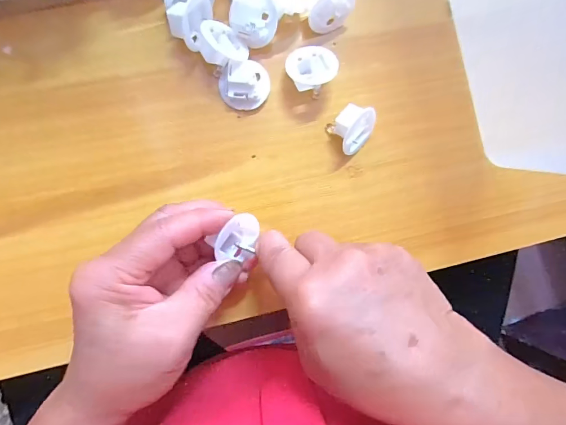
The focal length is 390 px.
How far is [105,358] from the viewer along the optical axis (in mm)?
185

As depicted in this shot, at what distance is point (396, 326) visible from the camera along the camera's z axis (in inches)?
6.76

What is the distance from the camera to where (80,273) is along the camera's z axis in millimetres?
188

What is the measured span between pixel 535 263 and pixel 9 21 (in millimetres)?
979

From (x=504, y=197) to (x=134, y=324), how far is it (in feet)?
0.861

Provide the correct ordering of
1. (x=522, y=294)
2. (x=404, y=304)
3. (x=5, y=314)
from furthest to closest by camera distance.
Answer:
(x=522, y=294)
(x=5, y=314)
(x=404, y=304)

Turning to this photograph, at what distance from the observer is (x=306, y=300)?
0.576 ft

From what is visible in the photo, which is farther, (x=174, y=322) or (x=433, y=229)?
(x=433, y=229)

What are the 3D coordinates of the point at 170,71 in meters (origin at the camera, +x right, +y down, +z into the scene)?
(-0.073, -0.092, 0.256)

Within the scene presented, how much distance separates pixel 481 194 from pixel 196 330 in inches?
8.76

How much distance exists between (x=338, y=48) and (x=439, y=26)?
7.3cm

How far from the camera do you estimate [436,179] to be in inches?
11.17

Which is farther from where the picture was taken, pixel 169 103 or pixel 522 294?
pixel 522 294

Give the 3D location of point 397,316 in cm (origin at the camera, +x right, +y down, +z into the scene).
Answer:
(5.1, 4.6, 17.4)

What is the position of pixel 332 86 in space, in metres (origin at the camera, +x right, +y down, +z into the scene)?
(0.034, -0.087, 0.272)

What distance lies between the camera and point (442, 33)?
0.276 m

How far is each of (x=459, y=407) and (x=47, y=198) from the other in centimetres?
25.3

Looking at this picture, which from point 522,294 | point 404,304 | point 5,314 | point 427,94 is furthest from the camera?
point 522,294

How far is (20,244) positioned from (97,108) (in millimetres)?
97

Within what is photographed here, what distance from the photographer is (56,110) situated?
0.246 m

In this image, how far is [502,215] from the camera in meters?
0.289

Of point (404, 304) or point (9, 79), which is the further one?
point (9, 79)

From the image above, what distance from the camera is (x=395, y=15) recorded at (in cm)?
27.1
